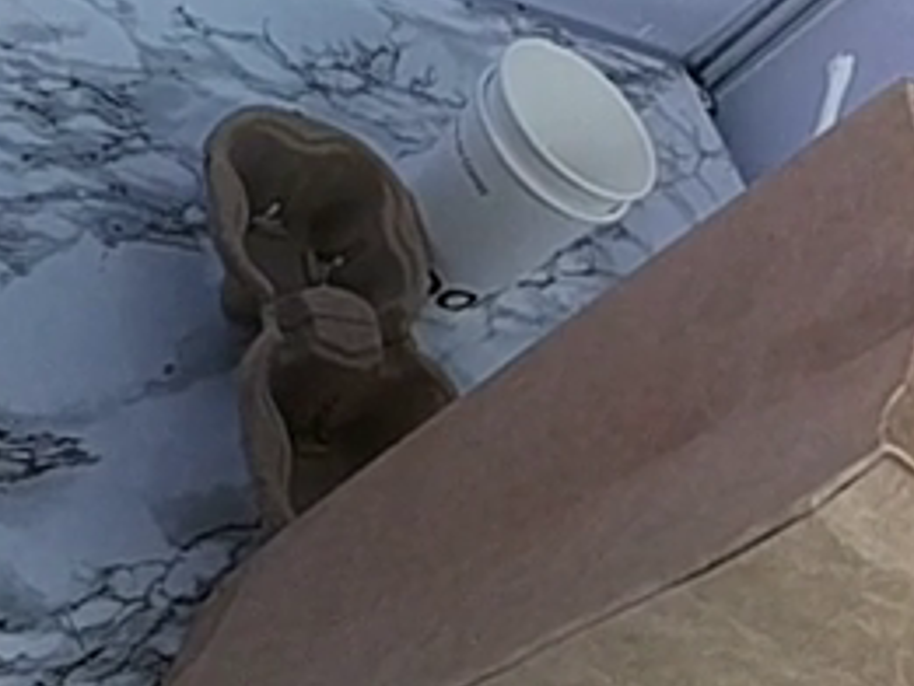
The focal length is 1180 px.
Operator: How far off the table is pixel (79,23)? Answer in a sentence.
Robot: Relative to the table, the height of pixel (79,23) is 0 mm.
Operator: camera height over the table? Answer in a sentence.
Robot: The camera is 374 mm above the table.
